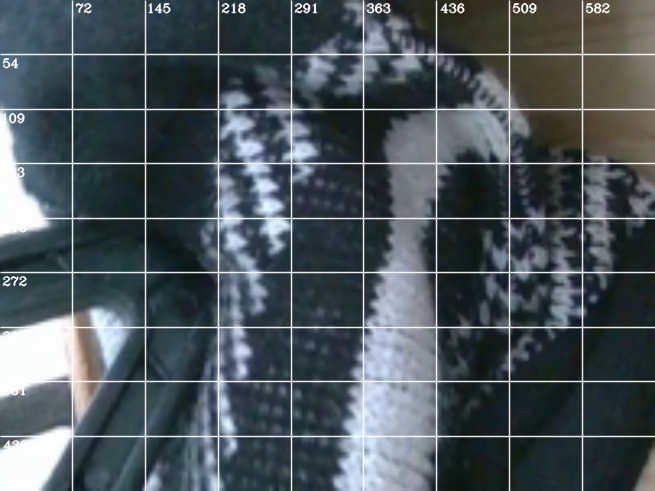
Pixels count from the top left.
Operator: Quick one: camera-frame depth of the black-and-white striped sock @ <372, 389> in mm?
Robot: About 82 millimetres
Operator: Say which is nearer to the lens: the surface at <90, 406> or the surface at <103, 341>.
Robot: The surface at <90, 406>
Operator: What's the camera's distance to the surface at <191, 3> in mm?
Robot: About 80 millimetres
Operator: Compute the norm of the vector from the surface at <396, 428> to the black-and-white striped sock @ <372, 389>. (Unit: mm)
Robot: About 4 millimetres
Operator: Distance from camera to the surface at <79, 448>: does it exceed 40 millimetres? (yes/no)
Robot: Yes
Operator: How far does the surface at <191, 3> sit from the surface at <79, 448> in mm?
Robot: About 46 millimetres
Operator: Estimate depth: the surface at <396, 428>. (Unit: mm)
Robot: About 82 millimetres
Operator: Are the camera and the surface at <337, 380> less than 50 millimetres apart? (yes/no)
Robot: No
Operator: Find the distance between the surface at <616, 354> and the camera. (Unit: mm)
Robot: About 90 millimetres
